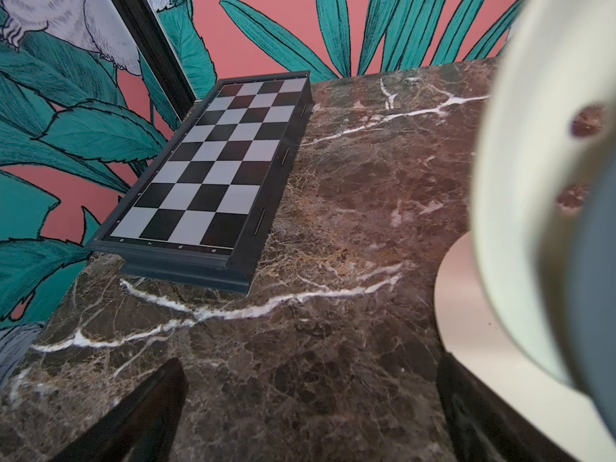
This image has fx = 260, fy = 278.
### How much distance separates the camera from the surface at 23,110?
23.9 cm from the camera.

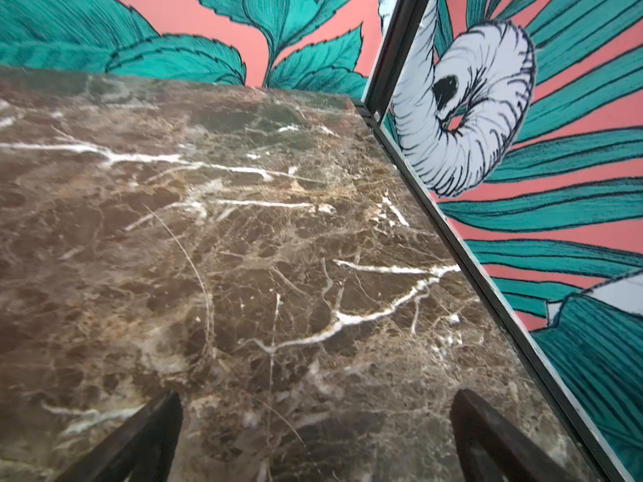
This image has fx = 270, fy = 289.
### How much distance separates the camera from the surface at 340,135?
34.0 cm from the camera.

